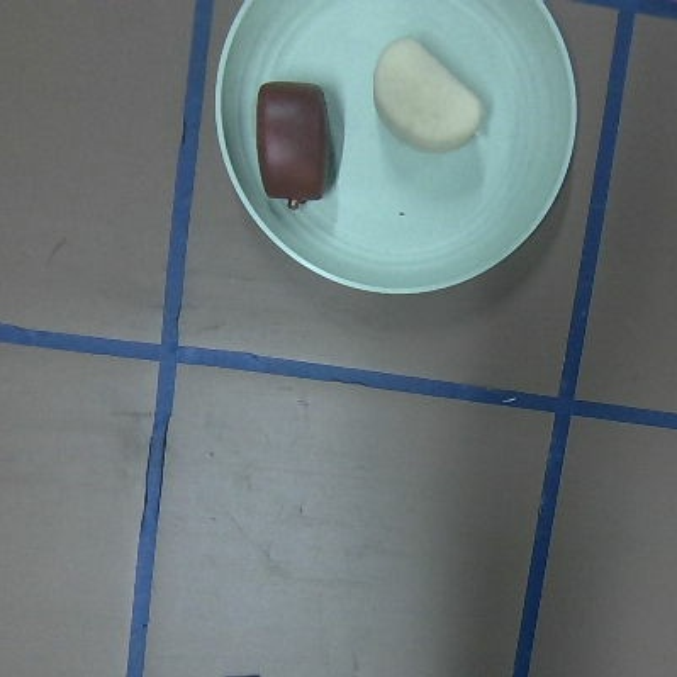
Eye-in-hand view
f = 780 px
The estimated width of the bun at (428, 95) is 4.4 centimeters.
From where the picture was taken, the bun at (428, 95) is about 43.7 centimeters away.
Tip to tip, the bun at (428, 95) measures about 6.5 centimeters.
